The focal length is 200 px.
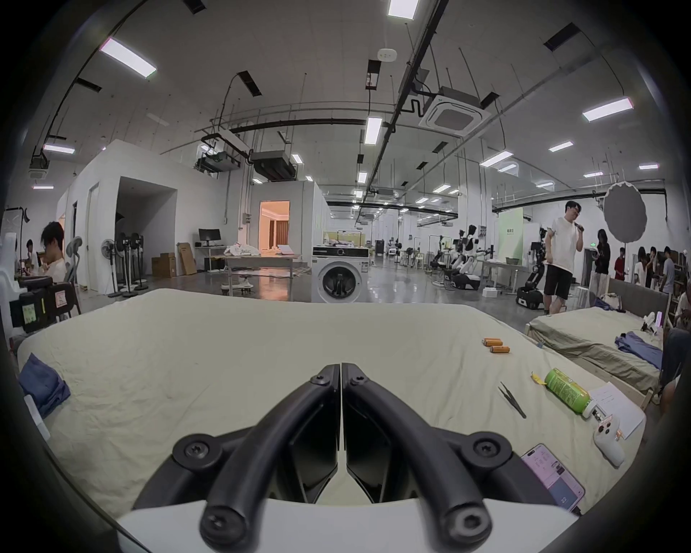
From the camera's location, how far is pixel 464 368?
0.46m

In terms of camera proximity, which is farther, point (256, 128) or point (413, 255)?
point (413, 255)

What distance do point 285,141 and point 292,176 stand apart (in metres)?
2.04

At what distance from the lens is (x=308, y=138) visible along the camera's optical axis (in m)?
6.95

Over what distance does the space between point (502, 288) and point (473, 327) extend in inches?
214.03

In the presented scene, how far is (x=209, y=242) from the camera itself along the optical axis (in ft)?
17.36

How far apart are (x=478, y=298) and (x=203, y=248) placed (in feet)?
24.17

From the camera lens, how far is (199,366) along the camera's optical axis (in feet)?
1.33

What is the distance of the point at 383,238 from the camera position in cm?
812.4

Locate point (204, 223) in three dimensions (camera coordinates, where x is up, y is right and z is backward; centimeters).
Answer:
(167.0, -439.2, -526.6)

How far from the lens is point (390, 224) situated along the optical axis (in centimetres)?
807.7

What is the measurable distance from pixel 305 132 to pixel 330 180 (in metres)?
2.65

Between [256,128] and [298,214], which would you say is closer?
[256,128]

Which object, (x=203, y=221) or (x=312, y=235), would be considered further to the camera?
(x=312, y=235)

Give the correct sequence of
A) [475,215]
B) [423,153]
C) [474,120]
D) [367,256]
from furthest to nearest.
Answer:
[423,153] > [475,215] > [474,120] > [367,256]

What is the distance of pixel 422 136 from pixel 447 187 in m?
2.38

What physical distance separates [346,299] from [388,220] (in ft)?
21.90

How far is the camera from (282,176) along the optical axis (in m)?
6.14

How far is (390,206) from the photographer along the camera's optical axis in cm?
791.0

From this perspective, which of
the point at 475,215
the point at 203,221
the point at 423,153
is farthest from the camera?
the point at 423,153

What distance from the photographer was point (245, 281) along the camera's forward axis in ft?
10.53

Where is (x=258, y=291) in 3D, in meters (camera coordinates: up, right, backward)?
(-0.257, -1.590, -3.523)

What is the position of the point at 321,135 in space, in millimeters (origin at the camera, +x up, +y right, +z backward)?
(5542, -944, -6786)
